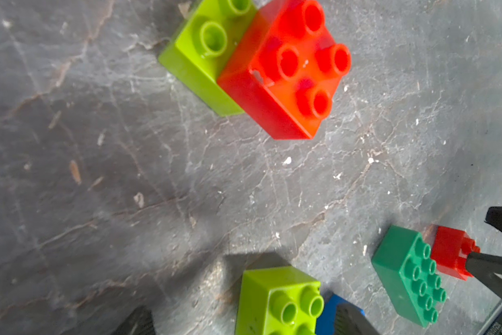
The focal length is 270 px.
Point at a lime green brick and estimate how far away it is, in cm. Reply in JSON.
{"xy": [280, 299], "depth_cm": 10.9}
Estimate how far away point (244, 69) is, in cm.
7.5
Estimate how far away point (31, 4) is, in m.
0.076
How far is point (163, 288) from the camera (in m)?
0.103
